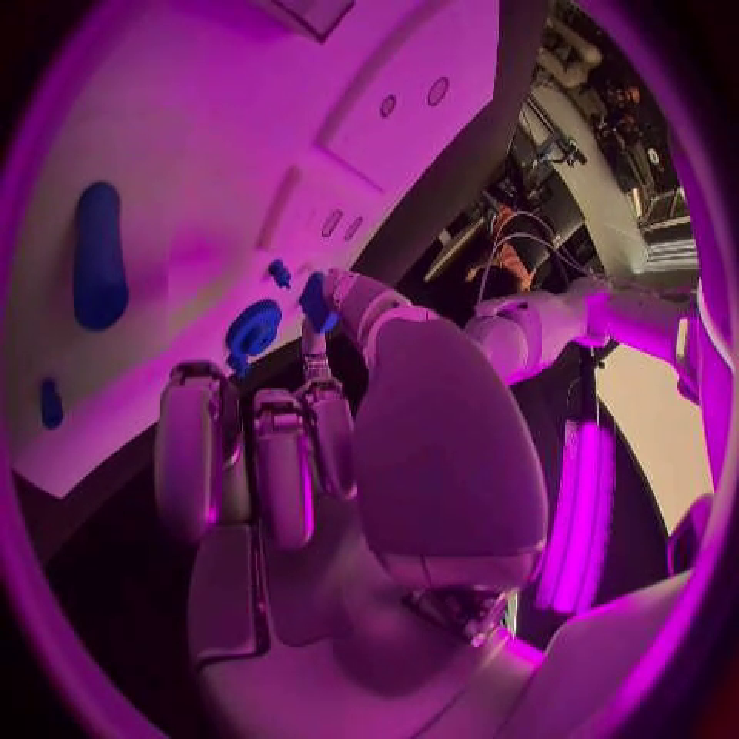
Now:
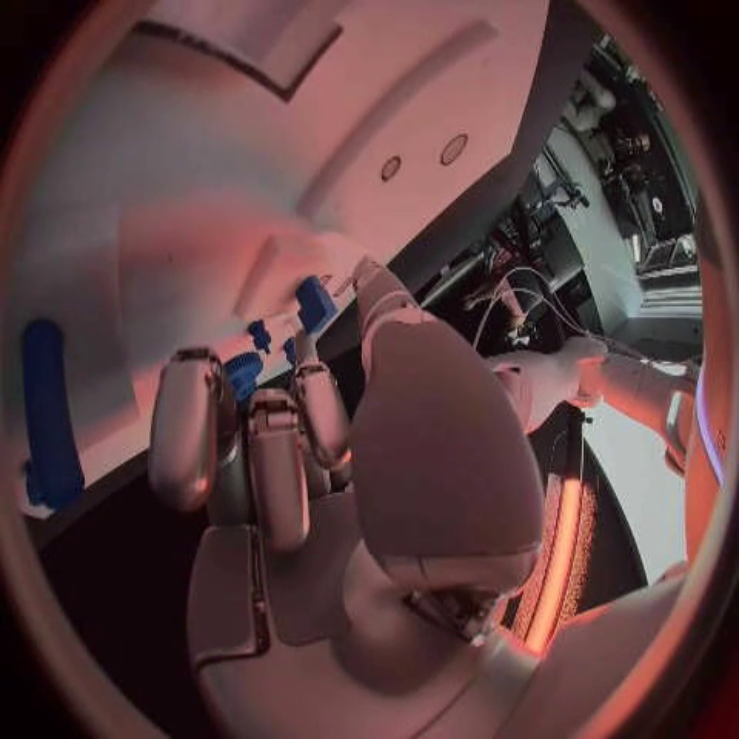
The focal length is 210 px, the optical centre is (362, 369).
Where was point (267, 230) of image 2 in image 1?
[289, 158]
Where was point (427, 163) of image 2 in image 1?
[417, 103]
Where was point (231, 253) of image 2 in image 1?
[260, 177]
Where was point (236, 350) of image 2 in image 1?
[255, 294]
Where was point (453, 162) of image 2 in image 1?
[439, 103]
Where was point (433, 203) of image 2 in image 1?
[428, 146]
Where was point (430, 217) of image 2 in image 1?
[427, 162]
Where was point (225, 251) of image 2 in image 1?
[255, 174]
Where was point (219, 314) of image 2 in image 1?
[244, 245]
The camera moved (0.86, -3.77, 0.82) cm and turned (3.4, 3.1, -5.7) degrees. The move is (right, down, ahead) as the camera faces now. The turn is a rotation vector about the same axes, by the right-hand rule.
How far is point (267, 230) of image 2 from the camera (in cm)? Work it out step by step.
Same point in image 1: (289, 158)
Lens distortion: too large to triangulate
Depth ≈ 8.0 cm
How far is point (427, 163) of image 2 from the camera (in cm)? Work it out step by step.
Same point in image 1: (417, 103)
Lens distortion: too large to triangulate
Depth ≈ 9.7 cm
